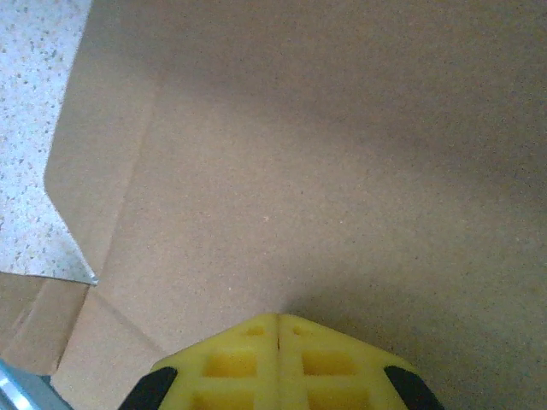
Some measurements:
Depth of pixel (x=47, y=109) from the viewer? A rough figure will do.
16 cm
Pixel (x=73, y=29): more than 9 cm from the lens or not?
yes
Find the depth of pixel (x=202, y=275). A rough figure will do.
11 cm
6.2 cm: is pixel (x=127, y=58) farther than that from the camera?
yes
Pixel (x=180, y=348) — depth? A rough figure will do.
12 cm
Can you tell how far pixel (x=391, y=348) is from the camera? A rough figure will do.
9 cm
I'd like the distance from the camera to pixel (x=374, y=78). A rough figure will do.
9 cm
